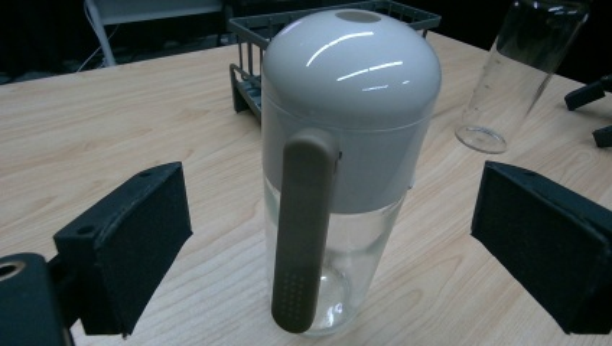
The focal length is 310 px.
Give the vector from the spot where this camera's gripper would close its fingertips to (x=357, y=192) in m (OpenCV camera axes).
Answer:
(0.007, 0.004, -0.009)

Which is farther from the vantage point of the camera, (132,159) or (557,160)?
(557,160)

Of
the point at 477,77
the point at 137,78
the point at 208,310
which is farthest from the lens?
the point at 477,77

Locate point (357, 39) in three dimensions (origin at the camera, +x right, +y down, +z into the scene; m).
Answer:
(0.014, -0.038, 0.088)

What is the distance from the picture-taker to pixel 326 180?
8.5cm

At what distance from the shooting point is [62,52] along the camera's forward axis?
174.3cm

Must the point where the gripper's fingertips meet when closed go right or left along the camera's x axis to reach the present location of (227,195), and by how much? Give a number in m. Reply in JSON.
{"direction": "left", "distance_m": 0.077}

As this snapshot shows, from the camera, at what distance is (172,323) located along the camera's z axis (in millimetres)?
184

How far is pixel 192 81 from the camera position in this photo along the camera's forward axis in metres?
0.423

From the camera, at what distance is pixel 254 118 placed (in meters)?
0.360

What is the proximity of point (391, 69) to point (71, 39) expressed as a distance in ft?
7.332

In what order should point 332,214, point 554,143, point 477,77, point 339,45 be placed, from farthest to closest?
point 477,77, point 554,143, point 332,214, point 339,45

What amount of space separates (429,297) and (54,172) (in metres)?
0.321

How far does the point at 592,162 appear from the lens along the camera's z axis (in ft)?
1.135

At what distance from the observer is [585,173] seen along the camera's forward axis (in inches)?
12.90

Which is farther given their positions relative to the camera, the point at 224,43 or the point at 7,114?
the point at 224,43

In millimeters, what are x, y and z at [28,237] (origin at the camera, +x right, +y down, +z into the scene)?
(-198, 45, 221)

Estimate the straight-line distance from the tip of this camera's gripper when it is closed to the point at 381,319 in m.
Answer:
0.129

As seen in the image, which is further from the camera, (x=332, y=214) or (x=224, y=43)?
(x=224, y=43)

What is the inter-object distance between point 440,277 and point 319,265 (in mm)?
162

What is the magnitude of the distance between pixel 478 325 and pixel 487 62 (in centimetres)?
24.6

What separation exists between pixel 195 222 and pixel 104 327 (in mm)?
185

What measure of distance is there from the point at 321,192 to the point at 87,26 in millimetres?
2212

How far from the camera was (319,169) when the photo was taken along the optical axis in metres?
0.084

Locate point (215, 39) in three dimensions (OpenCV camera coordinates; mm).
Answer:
(-637, -944, 2201)

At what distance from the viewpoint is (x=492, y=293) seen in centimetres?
21.4

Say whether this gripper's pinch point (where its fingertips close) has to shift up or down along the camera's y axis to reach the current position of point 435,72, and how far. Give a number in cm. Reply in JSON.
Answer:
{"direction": "up", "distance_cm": 3.2}
